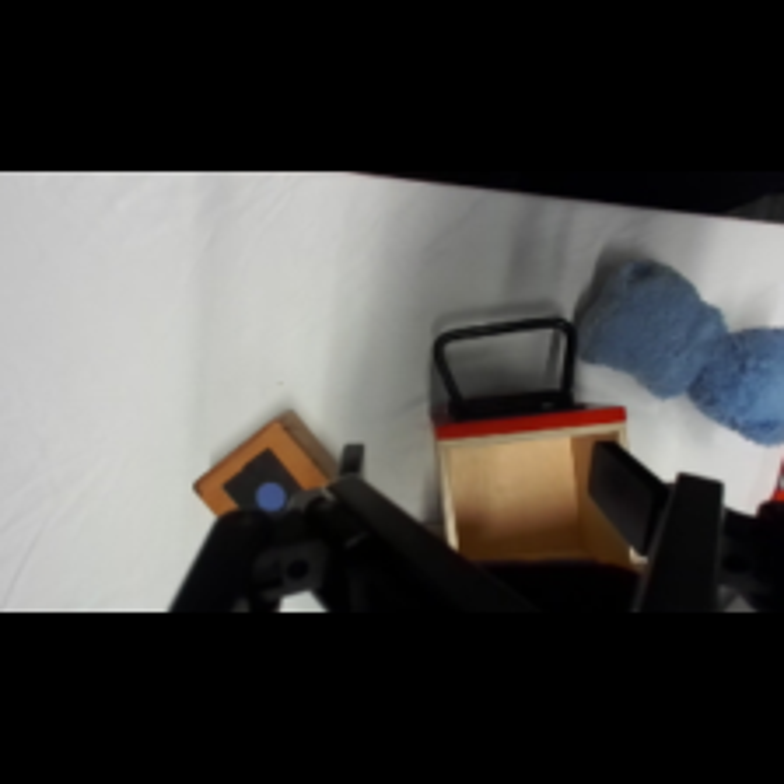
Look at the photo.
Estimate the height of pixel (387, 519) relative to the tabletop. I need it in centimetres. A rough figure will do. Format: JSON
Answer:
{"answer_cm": 26}
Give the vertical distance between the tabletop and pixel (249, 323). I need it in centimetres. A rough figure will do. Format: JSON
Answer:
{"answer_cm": 0}
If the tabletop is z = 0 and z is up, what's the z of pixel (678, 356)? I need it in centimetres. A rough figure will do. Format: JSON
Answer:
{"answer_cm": 5}
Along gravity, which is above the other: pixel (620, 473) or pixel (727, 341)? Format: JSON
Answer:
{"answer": "pixel (620, 473)"}
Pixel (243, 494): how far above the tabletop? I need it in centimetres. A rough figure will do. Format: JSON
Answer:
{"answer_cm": 4}
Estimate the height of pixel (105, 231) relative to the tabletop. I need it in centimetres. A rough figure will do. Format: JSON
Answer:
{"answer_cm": 0}
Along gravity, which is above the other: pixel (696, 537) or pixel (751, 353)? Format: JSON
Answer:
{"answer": "pixel (696, 537)"}
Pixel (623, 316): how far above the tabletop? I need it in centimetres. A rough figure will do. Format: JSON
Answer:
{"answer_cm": 5}
